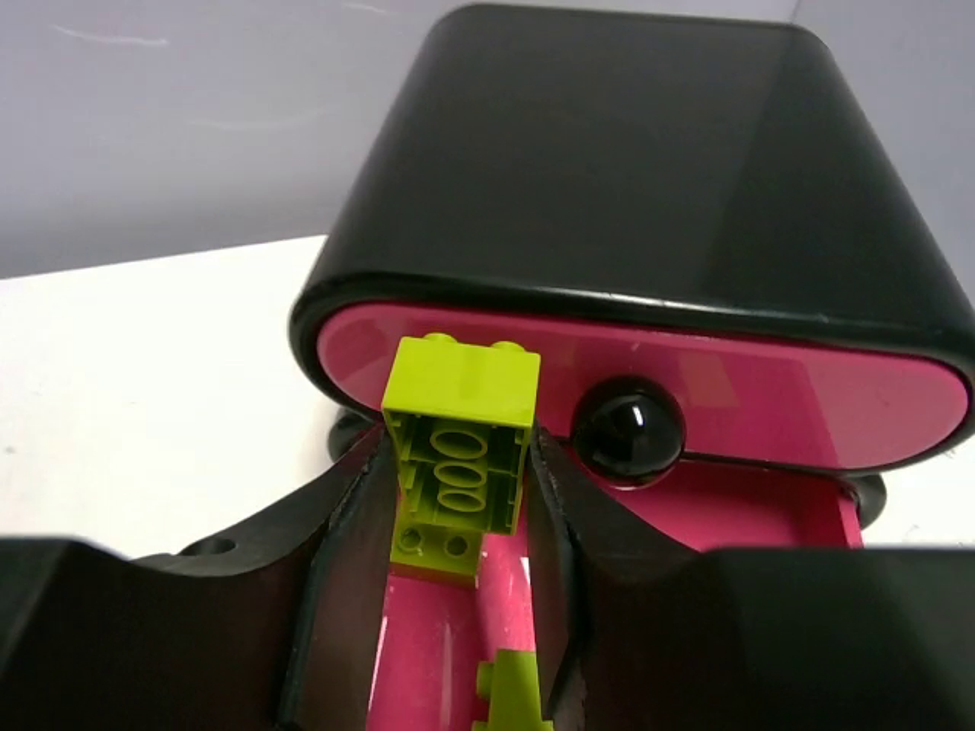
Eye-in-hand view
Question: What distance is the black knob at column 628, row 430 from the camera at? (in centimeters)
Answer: 15 centimeters, roughly.

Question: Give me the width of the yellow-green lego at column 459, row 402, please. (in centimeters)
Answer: 3 centimeters or so.

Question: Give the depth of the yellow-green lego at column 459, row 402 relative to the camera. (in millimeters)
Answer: 125 millimeters, roughly.

